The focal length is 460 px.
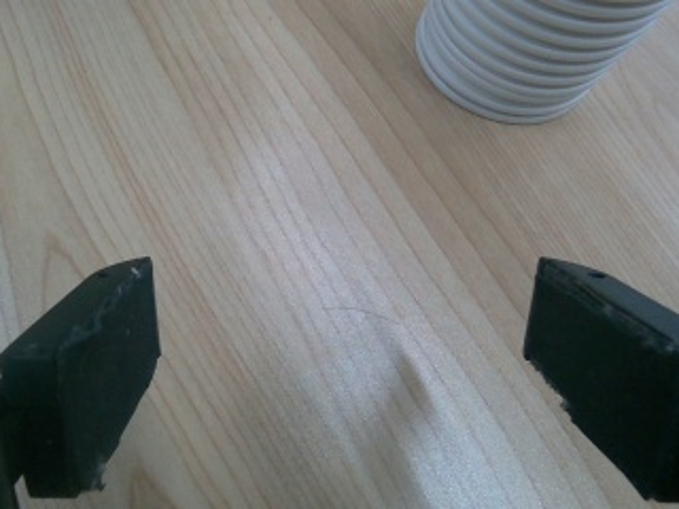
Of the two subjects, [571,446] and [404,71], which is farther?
[404,71]

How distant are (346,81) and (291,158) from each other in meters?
0.042

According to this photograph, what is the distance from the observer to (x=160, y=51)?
0.557 ft

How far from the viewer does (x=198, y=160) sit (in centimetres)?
15.4

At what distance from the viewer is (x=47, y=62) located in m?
0.160

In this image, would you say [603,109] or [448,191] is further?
[603,109]

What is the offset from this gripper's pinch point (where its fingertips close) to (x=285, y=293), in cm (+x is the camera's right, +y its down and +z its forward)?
(-1.6, 0.6, 2.8)

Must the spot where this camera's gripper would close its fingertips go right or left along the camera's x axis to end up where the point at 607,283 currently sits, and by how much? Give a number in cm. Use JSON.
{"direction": "right", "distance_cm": 4.8}

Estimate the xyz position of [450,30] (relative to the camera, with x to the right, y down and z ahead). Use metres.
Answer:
(0.039, -0.080, 0.167)

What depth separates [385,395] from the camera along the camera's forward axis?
134 mm

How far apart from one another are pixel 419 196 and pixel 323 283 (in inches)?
1.87

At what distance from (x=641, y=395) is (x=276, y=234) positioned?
10.4cm

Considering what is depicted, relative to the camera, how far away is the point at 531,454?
13.5 cm

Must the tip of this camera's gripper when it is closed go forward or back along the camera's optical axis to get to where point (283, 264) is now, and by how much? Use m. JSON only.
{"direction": "forward", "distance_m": 0.032}

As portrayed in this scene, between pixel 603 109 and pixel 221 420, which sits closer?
pixel 221 420

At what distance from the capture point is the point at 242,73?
17.2cm

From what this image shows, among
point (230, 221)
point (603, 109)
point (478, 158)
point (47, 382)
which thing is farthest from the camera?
point (603, 109)

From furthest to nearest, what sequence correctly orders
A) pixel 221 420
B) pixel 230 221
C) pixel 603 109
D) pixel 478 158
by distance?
pixel 603 109 → pixel 478 158 → pixel 230 221 → pixel 221 420

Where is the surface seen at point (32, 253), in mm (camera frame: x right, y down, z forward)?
(-93, 0, 132)

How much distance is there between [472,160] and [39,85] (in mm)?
159

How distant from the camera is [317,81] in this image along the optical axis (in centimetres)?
17.6

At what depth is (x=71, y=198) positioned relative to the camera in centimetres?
14.1

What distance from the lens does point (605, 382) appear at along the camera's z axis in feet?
0.259

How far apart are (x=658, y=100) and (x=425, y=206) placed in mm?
120

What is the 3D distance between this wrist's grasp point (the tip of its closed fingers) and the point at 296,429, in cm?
4.5

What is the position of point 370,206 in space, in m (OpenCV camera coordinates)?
(0.010, -0.016, 0.158)

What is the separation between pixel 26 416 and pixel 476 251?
13.5cm
